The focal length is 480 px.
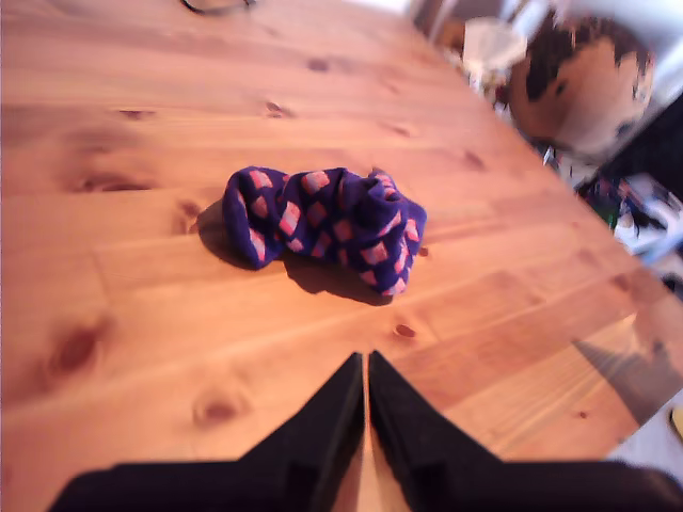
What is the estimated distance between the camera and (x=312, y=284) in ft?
1.229

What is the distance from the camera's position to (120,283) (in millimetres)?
306

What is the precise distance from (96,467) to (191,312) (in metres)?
0.106

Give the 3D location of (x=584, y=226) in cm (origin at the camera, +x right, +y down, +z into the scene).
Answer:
(30.5, -5.2, 64.3)

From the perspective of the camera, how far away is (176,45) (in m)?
0.512

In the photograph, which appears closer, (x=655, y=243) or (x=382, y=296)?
(x=382, y=296)

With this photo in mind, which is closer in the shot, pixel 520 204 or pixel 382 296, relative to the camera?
pixel 382 296

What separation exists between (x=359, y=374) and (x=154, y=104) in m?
0.404

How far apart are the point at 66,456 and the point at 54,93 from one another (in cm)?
29.7

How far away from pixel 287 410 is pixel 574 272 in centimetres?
39.7

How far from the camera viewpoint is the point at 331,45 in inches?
26.67

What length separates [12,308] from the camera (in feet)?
0.879

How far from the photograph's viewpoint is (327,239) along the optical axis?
1.201 ft

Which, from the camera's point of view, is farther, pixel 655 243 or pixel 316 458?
pixel 655 243

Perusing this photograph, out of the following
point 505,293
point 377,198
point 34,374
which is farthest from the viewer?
point 505,293

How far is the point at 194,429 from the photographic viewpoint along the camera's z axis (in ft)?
0.880

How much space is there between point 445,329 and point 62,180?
309mm

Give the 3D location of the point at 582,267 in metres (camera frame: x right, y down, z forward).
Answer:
(0.268, 0.001, 0.569)

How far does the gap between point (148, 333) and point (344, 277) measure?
157 mm

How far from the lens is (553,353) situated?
17.43 inches

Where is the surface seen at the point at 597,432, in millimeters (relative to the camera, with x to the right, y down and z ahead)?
(200, 137, 399)

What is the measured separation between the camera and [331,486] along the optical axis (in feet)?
0.270

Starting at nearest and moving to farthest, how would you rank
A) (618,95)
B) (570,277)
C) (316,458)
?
1. (316,458)
2. (570,277)
3. (618,95)
